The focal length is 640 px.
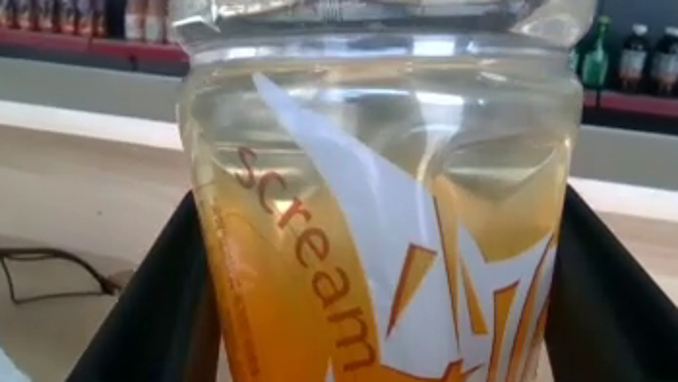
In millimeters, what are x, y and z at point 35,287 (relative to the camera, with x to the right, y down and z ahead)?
(-254, 82, 524)

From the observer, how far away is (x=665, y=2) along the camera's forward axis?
1.789m

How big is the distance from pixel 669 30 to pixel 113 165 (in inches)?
63.97

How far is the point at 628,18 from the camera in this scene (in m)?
1.836

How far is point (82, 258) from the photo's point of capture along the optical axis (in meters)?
0.566

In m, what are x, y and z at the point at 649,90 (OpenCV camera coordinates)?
(0.833, -0.269, 1.706)

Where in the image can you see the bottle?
(374,297)

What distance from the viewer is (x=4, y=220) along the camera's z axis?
570mm

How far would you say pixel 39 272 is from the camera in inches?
21.48

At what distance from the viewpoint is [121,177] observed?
51.9 centimetres

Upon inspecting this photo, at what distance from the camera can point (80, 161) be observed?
52.3cm

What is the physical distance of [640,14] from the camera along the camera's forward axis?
1821 millimetres
